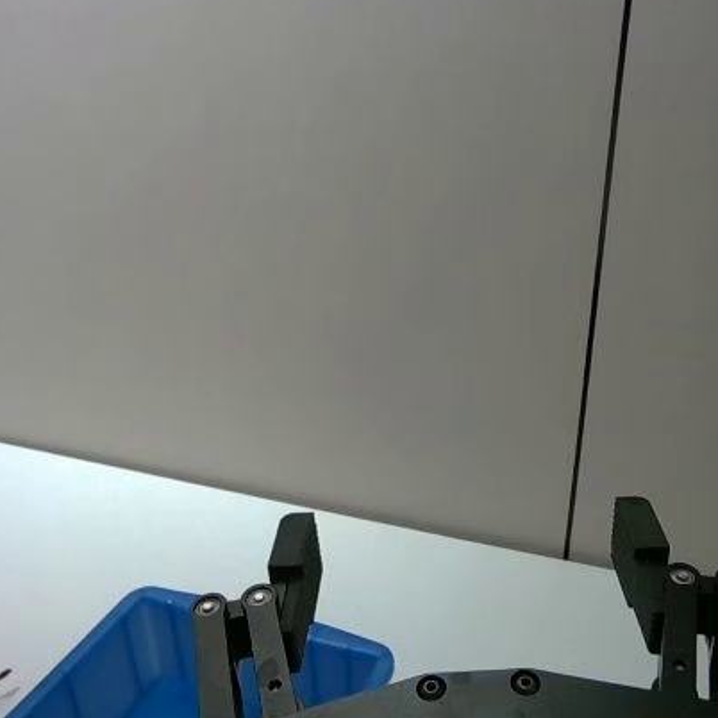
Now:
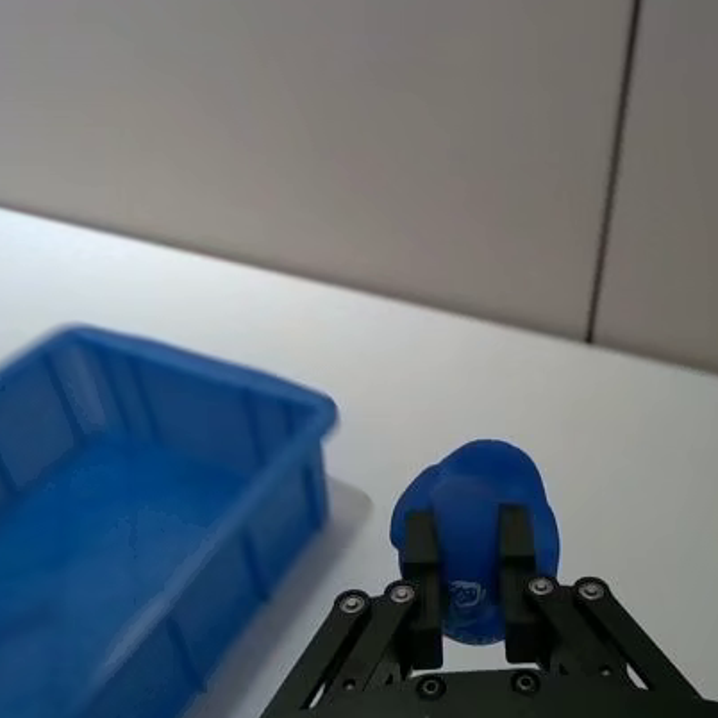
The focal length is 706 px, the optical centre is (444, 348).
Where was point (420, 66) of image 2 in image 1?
[422, 342]
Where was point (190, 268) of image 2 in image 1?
[204, 501]
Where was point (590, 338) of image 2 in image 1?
[566, 555]
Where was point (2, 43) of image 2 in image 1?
[37, 307]
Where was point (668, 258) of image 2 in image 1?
[630, 489]
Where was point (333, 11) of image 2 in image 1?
[348, 298]
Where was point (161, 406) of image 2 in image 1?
hidden
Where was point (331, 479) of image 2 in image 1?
hidden
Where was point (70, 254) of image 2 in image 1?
[87, 491]
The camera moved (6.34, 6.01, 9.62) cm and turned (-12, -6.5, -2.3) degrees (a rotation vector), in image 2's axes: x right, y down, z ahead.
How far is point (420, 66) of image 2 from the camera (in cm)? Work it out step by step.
Match in image 1: (422, 342)
Lens distortion: small
Corrected for the turn = (422, 342) rotated by (12, 6.5, 2.3) degrees = (506, 192)
Disparity in y = 192 - 66 = 126 px
Pixels from centre = 192 - 348 = -156 px
Depth = (focal length * move down - pixels from centre * move ahead) / disparity = (706 * 6.01 - (-156) * 9.62) / 126 = (4243.06 - (-1500.72)) / 126 = 5743.78 / 126 = 45.6 cm
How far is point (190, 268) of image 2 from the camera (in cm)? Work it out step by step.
Match in image 1: (204, 501)
Lens distortion: small
Corrected for the turn = (204, 501) rotated by (12, 6.5, 2.3) degrees = (292, 341)
Disparity in x = 292 - 190 = 102 px
Pixels from centre = 292 - 444 = -152 px
Depth = (focal length * move right - pixels from centre * move ahead) / disparity = (706 * 6.34 - (-152) * 9.62) / 102 = (4476.04 - (-1462.24)) / 102 = 5938.28 / 102 = 58.2 cm
